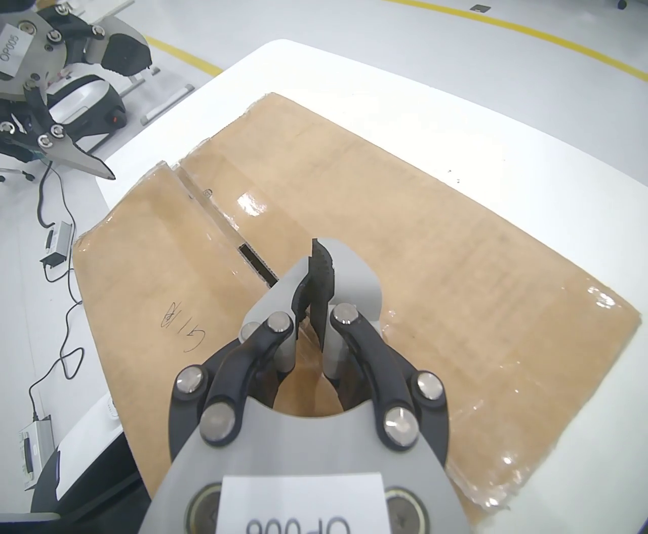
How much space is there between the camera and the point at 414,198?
0.15 metres

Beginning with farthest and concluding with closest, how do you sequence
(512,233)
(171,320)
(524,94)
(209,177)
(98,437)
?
1. (524,94)
2. (98,437)
3. (209,177)
4. (171,320)
5. (512,233)

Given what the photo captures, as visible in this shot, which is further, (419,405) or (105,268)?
(105,268)

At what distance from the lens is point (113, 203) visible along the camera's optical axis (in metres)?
0.49

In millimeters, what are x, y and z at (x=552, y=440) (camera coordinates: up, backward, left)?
(-75, -90, -102)

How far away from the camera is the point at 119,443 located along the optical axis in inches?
21.34

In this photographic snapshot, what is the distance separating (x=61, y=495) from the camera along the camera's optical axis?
499 millimetres

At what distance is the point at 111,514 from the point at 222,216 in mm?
755

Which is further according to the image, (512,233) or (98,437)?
(98,437)

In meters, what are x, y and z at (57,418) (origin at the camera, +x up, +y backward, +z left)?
(-0.666, -0.953, 1.076)

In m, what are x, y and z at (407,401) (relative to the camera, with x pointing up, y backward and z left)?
(-0.037, -0.062, -0.025)

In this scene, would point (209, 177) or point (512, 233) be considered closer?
point (512, 233)

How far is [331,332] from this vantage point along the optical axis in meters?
0.09

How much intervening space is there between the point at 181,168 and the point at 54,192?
7.524ft

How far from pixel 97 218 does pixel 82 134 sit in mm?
741

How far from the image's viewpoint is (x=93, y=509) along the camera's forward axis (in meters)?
0.47

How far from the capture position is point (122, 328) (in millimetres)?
158

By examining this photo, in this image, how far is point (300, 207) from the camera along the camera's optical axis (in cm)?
16.7

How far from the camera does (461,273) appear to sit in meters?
0.13

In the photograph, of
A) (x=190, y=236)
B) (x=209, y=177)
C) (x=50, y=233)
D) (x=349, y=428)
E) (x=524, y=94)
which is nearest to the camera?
(x=349, y=428)

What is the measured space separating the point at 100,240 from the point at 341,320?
0.729 ft

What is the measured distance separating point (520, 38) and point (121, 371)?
233.9 centimetres

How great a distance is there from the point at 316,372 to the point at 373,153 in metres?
0.15
